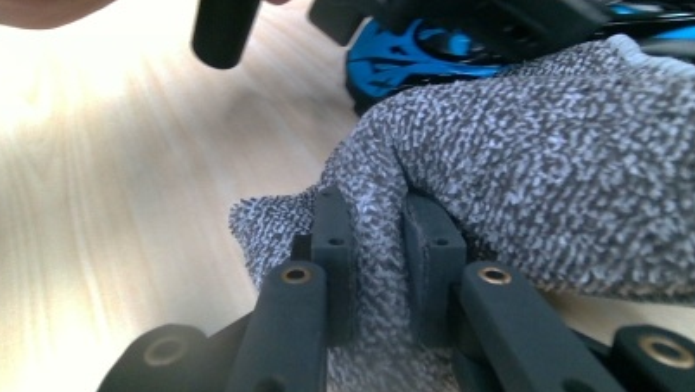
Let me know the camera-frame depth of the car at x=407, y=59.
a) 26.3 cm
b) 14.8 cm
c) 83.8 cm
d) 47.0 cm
b)

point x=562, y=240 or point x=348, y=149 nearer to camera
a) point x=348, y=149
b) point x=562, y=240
b)

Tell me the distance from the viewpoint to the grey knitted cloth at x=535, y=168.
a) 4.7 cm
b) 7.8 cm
b)

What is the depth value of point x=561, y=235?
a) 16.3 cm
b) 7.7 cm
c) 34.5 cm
b)

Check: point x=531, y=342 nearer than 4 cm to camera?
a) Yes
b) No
b)

